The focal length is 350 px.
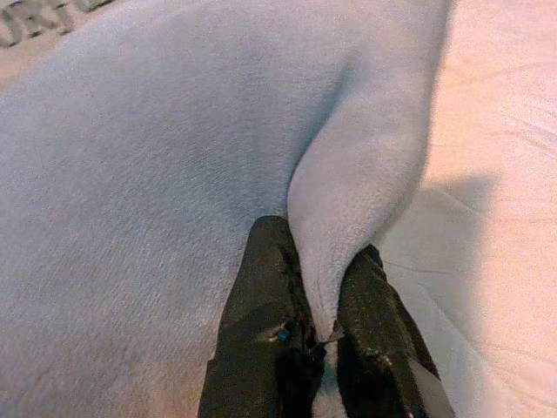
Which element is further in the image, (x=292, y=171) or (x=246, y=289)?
(x=292, y=171)

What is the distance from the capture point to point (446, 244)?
0.284 meters

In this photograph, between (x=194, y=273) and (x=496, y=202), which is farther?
(x=496, y=202)

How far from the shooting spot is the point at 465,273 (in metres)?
0.259

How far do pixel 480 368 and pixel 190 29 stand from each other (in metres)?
0.236

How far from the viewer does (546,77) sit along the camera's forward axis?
0.406 meters

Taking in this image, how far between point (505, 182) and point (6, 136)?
0.349 m

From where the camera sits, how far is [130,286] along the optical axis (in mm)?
83

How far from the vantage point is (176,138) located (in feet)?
0.317

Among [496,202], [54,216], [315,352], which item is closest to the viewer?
[315,352]

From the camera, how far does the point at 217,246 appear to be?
9.2 centimetres

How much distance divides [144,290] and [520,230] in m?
0.288

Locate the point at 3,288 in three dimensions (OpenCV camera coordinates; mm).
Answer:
(-62, 18, 79)

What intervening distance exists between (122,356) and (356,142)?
0.073m

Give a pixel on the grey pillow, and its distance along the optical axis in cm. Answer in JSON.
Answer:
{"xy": [174, 148], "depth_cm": 9.6}

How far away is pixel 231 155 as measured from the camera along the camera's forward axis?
0.098 meters

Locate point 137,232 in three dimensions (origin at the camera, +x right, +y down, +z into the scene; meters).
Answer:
(-0.035, 0.007, 0.088)

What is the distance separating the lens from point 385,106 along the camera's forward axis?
93mm
